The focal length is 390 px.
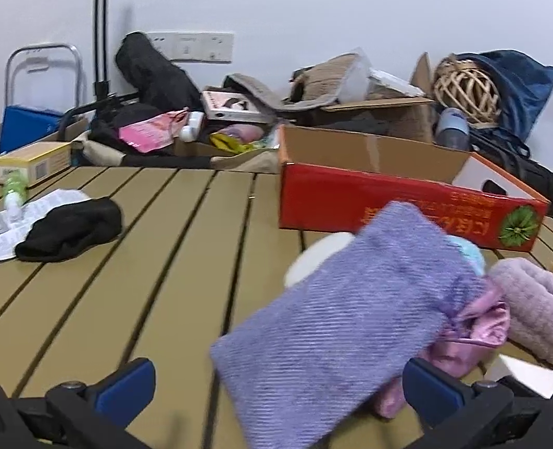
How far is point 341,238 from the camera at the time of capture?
27.4cm

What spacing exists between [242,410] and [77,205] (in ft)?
0.941

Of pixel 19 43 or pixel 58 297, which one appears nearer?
pixel 58 297

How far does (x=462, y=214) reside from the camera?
0.398 meters

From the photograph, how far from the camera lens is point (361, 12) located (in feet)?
3.251

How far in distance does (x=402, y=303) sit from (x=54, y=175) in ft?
1.841

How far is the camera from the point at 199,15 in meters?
0.998

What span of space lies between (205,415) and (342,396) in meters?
0.077

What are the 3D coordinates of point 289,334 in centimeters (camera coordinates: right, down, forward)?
(0.6, 5.3, 18.3)

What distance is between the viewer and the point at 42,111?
3.346 feet

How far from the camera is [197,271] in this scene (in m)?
0.321

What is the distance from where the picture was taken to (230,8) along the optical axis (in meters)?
0.992

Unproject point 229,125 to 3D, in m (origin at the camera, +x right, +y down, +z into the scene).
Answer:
(-0.091, -0.193, 0.738)

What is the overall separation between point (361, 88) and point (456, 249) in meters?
0.692

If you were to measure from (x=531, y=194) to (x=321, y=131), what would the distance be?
324 mm

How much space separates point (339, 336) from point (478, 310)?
0.391 ft

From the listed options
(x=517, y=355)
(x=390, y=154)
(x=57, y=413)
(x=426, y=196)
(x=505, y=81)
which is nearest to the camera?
(x=57, y=413)

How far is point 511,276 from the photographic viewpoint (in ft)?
0.836

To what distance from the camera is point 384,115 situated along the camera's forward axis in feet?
2.361

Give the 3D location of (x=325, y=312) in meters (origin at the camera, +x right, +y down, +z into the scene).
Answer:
(0.023, 0.041, 0.179)

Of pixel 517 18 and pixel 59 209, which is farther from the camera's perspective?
pixel 517 18

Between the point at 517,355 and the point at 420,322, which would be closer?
the point at 420,322

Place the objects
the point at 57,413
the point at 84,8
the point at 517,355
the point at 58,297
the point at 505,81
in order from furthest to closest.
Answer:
the point at 84,8
the point at 505,81
the point at 58,297
the point at 517,355
the point at 57,413
